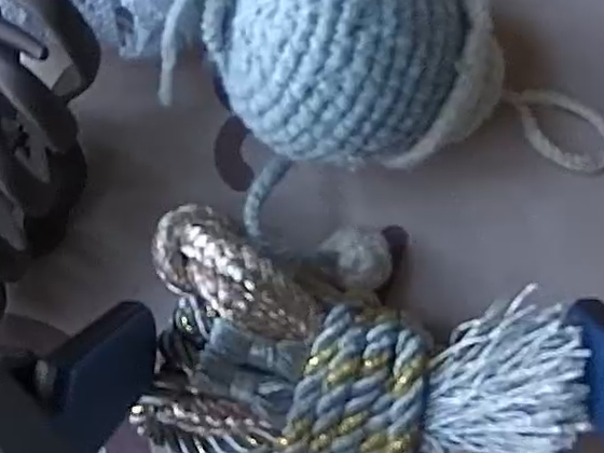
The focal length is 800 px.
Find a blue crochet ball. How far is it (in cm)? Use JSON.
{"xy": [334, 42], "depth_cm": 14.1}
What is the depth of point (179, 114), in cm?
19.0
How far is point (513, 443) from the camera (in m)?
0.120
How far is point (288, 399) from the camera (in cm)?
13.0
